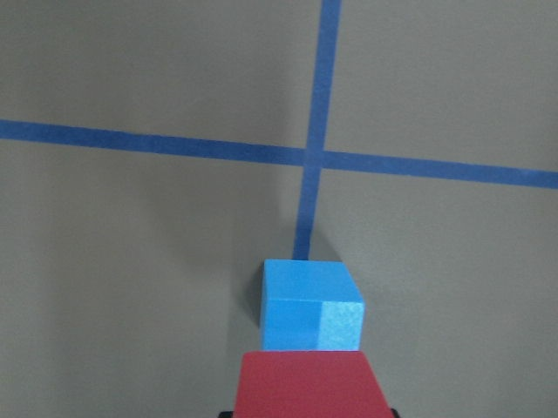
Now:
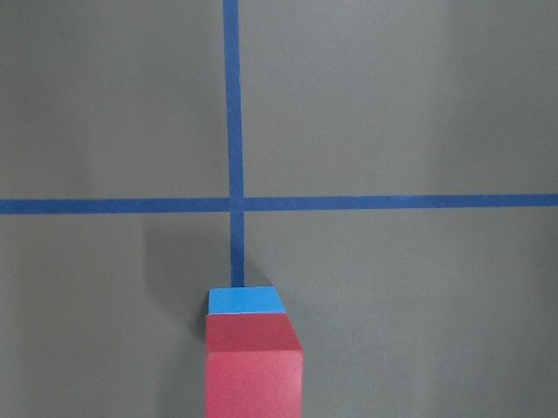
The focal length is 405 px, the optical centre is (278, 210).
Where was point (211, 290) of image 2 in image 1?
[267, 260]
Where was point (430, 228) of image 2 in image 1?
[549, 214]
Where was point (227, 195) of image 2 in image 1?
[304, 146]
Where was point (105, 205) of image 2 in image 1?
[149, 141]
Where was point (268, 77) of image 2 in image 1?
out of view
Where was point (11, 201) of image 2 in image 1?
[35, 125]
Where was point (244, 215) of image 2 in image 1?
[321, 173]
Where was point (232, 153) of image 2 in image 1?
[316, 91]
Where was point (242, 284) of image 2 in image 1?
[306, 256]
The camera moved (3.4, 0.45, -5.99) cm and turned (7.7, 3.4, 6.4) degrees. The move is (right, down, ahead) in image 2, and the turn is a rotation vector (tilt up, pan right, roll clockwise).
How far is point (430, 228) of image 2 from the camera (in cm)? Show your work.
Same point in image 1: (549, 214)
Lens distortion: small
Without the rotation = (549, 214) rotated by (-7.7, -3.4, -6.4) degrees = (519, 239)
Parallax in x = 519 - 430 = 89 px
Pixels from centre = 519 - 278 = 241 px
Depth = (focal length × move right - pixels from centre × move ahead) / parallax = (405 × 3.4 - 241 × (-5.99)) / 89 = (1377 - (-1443.59)) / 89 = 2820.59 / 89 = 31.7 cm
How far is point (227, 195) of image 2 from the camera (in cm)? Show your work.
Same point in image 1: (304, 146)
Lens distortion: small
Without the rotation = (304, 146) rotated by (-7.7, -3.4, -6.4) degrees = (276, 200)
Parallax in x = 276 - 227 = 49 px
Pixels from centre = 276 - 278 = -2 px
Depth = (focal length × move right - pixels from centre × move ahead) / parallax = (405 × 3.4 - (-2) × (-5.99)) / 49 = (1377 - 11.98) / 49 = 1365.02 / 49 = 27.9 cm
